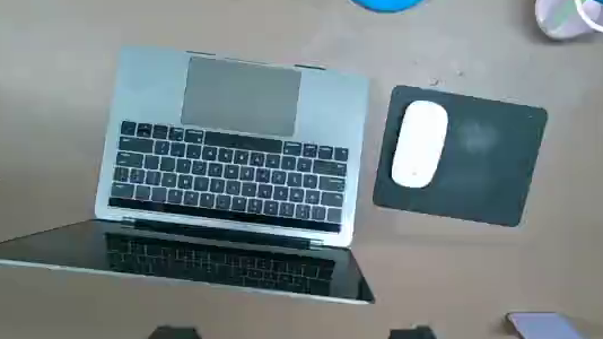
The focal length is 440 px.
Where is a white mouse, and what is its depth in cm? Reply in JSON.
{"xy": [424, 130], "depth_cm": 55.3}
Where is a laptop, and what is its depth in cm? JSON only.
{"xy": [230, 173], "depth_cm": 51.6}
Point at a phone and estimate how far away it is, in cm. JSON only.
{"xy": [549, 333], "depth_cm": 58.1}
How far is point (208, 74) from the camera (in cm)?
52.5
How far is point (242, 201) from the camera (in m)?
0.51
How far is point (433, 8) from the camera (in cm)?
54.3
